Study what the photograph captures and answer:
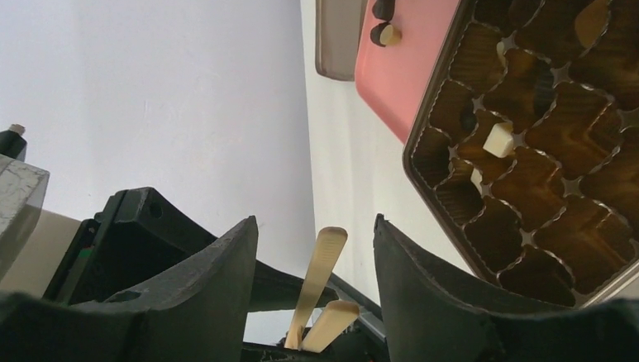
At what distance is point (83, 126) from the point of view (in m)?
0.688

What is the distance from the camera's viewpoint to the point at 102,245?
0.480ft

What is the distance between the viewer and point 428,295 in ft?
0.246

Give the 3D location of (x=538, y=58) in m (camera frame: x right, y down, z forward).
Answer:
(0.128, -0.072, 0.207)

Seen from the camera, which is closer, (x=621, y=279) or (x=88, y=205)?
(x=621, y=279)

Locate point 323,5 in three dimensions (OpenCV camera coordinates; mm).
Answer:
(7, -312, 633)

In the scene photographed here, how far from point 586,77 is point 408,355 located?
6.86 inches

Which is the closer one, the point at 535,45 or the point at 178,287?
the point at 178,287

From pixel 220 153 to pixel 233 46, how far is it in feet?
0.773

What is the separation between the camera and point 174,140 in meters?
0.744

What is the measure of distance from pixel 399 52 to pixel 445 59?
0.163 meters

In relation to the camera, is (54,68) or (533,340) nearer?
(533,340)

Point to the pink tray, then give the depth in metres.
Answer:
[399, 73], 0.423 metres

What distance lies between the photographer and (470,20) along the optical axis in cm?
24.5

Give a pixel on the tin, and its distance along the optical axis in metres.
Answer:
(581, 110), 0.191 metres

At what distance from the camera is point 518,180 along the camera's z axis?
0.770 feet

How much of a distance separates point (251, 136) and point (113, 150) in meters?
0.277

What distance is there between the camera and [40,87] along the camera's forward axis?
66.2 centimetres

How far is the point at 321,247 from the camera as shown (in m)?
0.152
